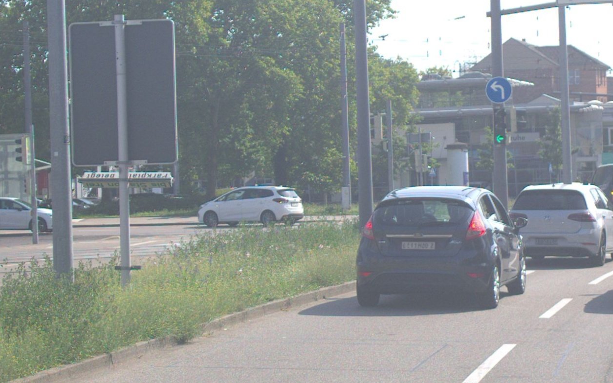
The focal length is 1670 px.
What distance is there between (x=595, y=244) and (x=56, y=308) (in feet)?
55.0

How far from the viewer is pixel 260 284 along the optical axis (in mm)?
19655

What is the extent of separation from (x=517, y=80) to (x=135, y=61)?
66.4 feet

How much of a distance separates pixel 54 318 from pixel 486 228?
23.9 ft

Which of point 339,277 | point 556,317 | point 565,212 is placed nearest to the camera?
point 556,317

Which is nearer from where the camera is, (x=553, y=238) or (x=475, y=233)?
(x=475, y=233)

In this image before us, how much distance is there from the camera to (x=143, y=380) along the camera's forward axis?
1283 cm

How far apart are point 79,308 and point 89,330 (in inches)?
11.1

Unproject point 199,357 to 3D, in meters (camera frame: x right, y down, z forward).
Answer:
(-0.92, 1.42, 14.40)

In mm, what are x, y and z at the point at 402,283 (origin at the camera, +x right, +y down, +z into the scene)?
(1098, 1052, 19197)

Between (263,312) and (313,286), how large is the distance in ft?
9.08

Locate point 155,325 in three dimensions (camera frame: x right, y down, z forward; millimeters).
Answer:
(-1322, 1170, 14693)

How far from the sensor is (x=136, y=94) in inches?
741

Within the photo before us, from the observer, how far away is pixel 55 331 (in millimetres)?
13105

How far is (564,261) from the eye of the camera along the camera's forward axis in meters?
30.4

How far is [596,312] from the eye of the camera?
19232mm

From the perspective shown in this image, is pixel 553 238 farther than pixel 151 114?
Yes

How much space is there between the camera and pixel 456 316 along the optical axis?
18619 mm

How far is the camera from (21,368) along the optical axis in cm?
1178

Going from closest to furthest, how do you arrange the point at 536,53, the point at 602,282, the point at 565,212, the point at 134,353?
the point at 134,353
the point at 602,282
the point at 565,212
the point at 536,53

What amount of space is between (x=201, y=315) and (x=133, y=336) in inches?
67.1

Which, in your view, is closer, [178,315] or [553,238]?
[178,315]

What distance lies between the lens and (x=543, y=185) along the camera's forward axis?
2954 centimetres
